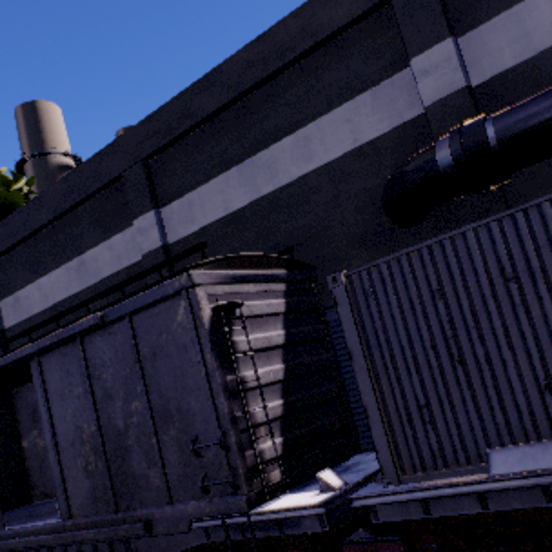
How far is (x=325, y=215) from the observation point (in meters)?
13.0

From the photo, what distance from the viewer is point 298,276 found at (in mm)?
10203

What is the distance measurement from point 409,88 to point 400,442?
25.4 ft

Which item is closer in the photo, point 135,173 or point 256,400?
point 256,400

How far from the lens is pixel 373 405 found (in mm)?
6881

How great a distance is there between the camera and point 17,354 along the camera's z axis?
431 inches

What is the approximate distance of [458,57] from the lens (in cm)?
1085

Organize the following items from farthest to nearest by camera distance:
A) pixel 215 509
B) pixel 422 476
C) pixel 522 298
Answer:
1. pixel 215 509
2. pixel 422 476
3. pixel 522 298

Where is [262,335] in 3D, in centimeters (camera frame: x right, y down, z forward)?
(-18, 92, 902)

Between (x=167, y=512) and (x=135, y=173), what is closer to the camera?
(x=167, y=512)

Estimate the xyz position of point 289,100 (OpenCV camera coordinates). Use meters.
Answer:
(0.37, -4.05, 13.65)

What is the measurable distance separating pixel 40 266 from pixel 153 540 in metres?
13.2

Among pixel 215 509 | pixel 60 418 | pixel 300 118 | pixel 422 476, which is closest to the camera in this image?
pixel 422 476

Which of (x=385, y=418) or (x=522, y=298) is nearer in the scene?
(x=522, y=298)

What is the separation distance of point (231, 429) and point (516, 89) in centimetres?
783

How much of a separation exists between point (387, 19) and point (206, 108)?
16.8ft

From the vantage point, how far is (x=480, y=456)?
611 cm

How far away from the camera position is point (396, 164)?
1192 cm

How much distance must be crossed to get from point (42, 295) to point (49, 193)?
11.2 ft

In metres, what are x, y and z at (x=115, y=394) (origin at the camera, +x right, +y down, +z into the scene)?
(-2.50, 1.90, 9.48)

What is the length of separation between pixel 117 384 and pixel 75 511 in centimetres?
260

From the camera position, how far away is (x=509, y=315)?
19.4 feet

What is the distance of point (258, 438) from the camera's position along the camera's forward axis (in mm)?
8013
